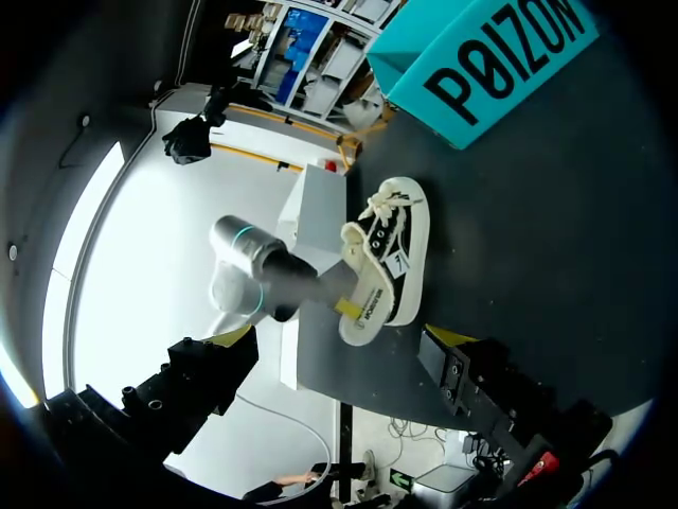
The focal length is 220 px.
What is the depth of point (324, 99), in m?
1.88
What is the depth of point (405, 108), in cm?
24.3
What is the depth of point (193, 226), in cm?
156.4
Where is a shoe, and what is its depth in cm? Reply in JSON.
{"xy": [387, 241], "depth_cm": 32.3}
